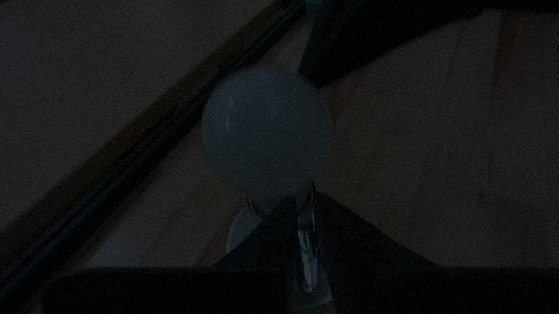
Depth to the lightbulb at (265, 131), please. about 103 mm
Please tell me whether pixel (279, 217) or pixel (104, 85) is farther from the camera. pixel (104, 85)
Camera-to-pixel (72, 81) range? about 421 mm
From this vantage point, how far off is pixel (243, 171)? about 105 mm
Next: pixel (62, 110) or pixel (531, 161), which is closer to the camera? pixel (531, 161)
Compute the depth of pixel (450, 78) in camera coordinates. about 331 mm
